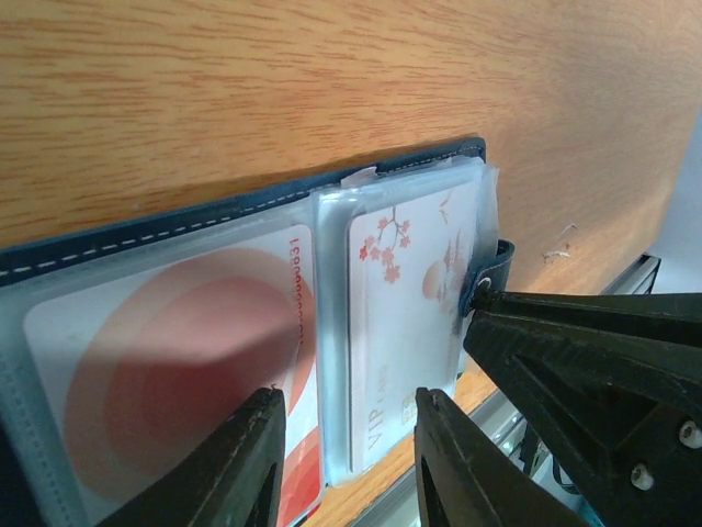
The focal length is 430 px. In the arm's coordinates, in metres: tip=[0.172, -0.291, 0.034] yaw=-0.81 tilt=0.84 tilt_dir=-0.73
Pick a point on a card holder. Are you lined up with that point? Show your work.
Card holder: at (49, 277)
Spot straight below the gripper: (302, 380)
Error right in the image ~ -0.043 m
Error up in the image ~ 0.041 m
Image right, in the arm's axes = (cos(yaw), sin(yaw)) = (cos(-0.81), sin(-0.81)) = (0.689, -0.724)
Image up, in the arm's axes = (-sin(yaw), cos(yaw)) = (0.724, 0.689)
Move = error right * image right + error up * image up = -0.043 * (0.689, -0.724) + 0.041 * (0.724, 0.689) = (0.000, 0.059) m
Target = tip + move = (0.172, -0.291) + (0.000, 0.059) = (0.172, -0.232) m
Length of the move = sqrt(0.000**2 + 0.059**2) = 0.059 m
Lined up (within 0.02 m)? 0.059 >= 0.02, so no
